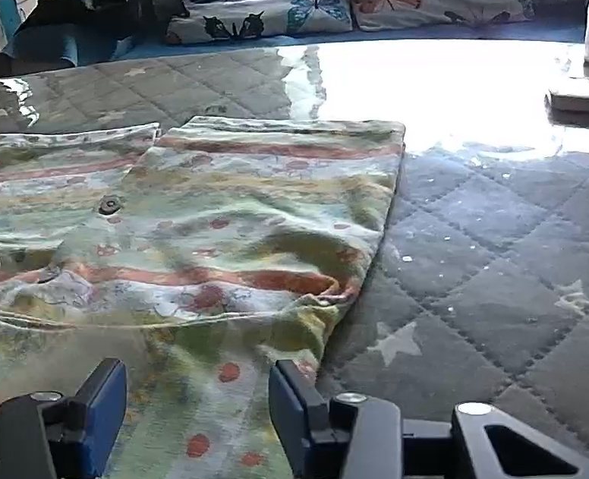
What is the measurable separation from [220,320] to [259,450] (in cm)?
6.0

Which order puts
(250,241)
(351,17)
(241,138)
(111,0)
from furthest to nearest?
(351,17) > (111,0) > (241,138) > (250,241)

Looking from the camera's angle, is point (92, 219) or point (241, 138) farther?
point (241, 138)

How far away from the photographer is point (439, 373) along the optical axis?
0.21m

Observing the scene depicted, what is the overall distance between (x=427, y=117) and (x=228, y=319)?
0.24m

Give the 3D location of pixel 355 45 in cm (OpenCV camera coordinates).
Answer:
(6.4, -18.7, 52.8)

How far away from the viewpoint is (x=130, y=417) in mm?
199

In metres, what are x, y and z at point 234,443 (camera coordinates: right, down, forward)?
(-0.019, 0.071, 0.186)

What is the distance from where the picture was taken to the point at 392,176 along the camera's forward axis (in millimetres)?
315

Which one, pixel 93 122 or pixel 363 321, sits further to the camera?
pixel 93 122

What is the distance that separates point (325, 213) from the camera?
0.974 feet

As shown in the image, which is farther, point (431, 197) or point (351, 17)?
point (351, 17)

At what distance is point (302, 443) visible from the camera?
9.9cm

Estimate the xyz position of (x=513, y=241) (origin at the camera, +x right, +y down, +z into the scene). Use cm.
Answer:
(11.2, 0.1, 27.3)

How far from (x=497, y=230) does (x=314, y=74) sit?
257 millimetres

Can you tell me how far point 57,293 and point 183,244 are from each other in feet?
0.23

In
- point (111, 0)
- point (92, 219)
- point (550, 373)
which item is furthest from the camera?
point (111, 0)

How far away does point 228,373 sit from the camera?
20.8cm

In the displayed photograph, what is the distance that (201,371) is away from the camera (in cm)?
21.0

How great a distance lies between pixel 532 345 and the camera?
0.22 m

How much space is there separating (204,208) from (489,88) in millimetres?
256

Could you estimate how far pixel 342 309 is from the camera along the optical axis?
0.768 ft

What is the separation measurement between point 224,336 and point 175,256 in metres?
0.08
